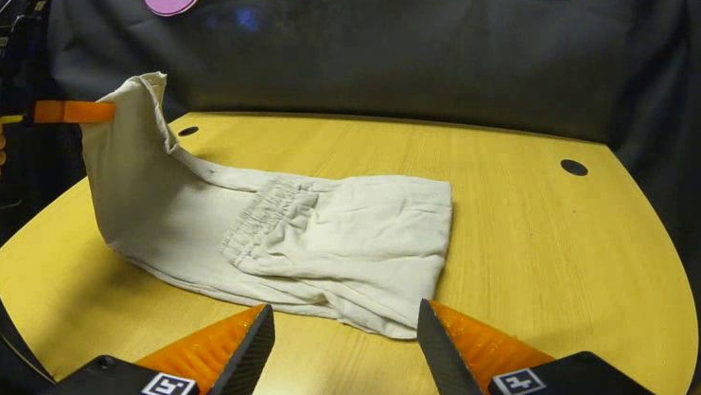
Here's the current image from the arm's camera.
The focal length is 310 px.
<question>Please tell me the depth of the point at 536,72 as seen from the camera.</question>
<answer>The point at 536,72 sits about 47.6 centimeters away.</answer>
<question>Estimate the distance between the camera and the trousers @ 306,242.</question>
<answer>The camera is 32.6 centimeters from the trousers @ 306,242.</answer>
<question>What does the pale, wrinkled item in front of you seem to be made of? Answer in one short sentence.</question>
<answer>It seems to be made of soft fabric.</answer>
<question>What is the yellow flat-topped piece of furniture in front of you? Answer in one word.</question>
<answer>Table</answer>
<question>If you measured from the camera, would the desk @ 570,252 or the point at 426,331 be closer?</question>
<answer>Pretty sure it's the point at 426,331.</answer>
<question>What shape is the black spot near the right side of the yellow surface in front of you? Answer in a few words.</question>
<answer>Round, like an oval</answer>
